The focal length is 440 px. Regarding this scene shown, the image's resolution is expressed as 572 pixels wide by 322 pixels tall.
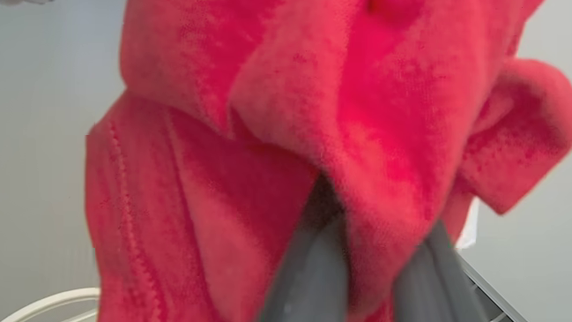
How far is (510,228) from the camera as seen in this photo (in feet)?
2.073

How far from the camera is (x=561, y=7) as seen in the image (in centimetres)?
48.6

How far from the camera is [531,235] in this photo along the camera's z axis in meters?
0.611

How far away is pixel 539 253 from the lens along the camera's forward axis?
608mm

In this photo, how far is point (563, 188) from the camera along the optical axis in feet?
1.809
